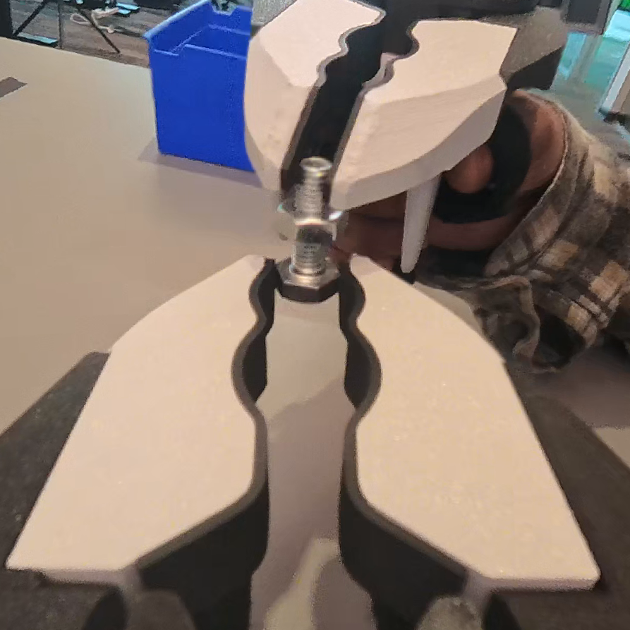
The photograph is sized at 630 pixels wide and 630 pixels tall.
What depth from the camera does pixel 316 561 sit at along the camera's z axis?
23.9cm

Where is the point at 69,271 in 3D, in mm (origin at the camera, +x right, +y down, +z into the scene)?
(-157, -28, 364)

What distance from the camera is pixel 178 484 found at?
0.073 m

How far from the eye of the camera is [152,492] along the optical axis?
72 mm

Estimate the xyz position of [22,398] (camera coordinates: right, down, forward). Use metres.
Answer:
(-0.142, 0.041, 0.277)

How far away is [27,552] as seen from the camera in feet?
0.212

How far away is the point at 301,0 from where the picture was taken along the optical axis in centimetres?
16.8

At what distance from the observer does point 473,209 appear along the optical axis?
0.212 meters

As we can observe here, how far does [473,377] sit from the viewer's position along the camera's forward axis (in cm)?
9.1

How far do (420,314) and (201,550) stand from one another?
0.058m

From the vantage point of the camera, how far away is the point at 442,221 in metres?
0.226

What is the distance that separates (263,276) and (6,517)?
64 mm

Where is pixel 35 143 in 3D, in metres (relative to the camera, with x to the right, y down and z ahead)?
(-0.247, -0.152, 0.500)

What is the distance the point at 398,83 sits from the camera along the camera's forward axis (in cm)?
12.4
